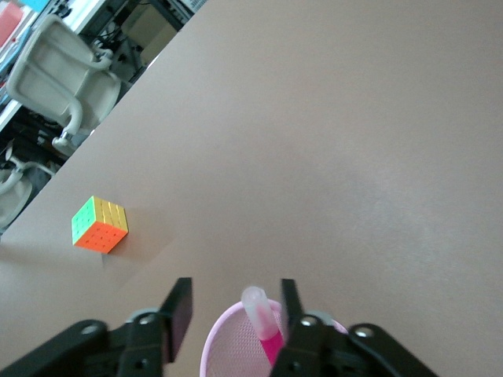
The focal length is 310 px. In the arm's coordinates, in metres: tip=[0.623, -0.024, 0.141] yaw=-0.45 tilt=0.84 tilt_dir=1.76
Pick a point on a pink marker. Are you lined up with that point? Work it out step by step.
Pink marker: at (264, 330)
Spot straight below the gripper: (259, 313)
Offset right in the picture ≈ -0.005 m
Offset up in the picture ≈ -0.009 m
Picture right, in the arm's axes = (cos(yaw), sin(yaw)) = (cos(-0.45), sin(-0.45)) = (0.900, -0.435)
Picture up, in the arm's axes = (-sin(yaw), cos(yaw)) = (0.435, 0.900)
Move = offset right × picture right + offset up × picture up = -0.005 × (0.900, -0.435) + (-0.009) × (0.435, 0.900) = (-0.008, -0.006) m
Goal = tip + move = (0.623, -0.024) + (-0.008, -0.006) = (0.615, -0.030) m
Length of the move = √((-0.008)² + (-0.006)²) = 0.010 m
Lined up (within 0.02 m)? 0.010 < 0.02, so yes
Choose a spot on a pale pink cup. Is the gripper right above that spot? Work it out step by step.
Pale pink cup: at (214, 350)
Spot straight below the gripper: (259, 313)
Offset right in the picture ≈ -0.057 m
Offset up in the picture ≈ -0.017 m
Picture right, in the arm's axes = (cos(yaw), sin(yaw)) = (cos(-0.45), sin(-0.45)) = (0.900, -0.435)
Picture up, in the arm's axes = (-sin(yaw), cos(yaw)) = (0.435, 0.900)
Move = offset right × picture right + offset up × picture up = -0.057 × (0.900, -0.435) + (-0.017) × (0.435, 0.900) = (-0.059, 0.009) m
Goal = tip + move = (0.623, -0.024) + (-0.059, 0.009) = (0.564, -0.015) m
Length of the move = √((-0.059)² + 0.009²) = 0.060 m
Lined up (within 0.02 m)? 0.060 ≥ 0.02, so no
